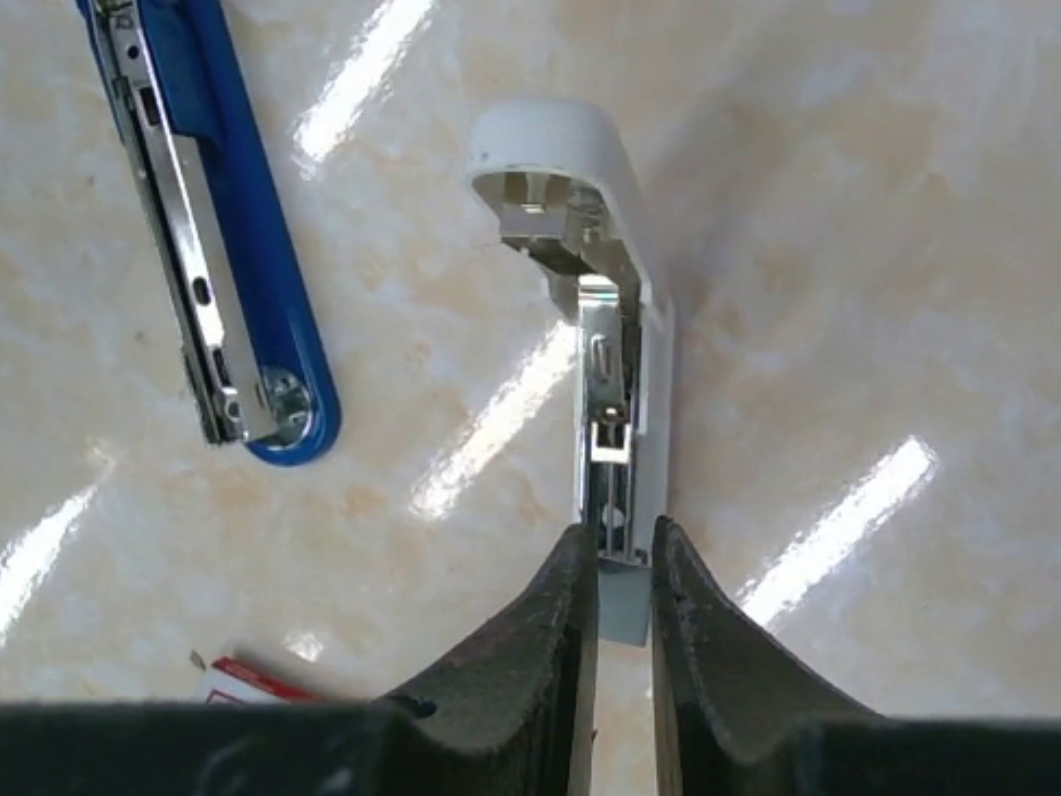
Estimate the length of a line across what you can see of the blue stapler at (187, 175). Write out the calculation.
Real span ~ 3.8 cm
Opposite edges: (140, 189), (265, 152)
Span in pixels = sqrt((265 - 140)**2 + (189 - 152)**2) = 130 px
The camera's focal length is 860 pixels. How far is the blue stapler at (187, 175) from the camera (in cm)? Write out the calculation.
Depth = focal length * real span / span in pixels = 860 * 3.8 / 130 = 25.1 cm
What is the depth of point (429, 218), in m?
0.269
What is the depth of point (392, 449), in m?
0.287
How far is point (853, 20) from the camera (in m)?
0.239
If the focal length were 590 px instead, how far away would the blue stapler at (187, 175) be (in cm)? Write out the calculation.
Depth = focal length * real span / span in pixels = 590 * 3.8 / 130 = 17.2 cm
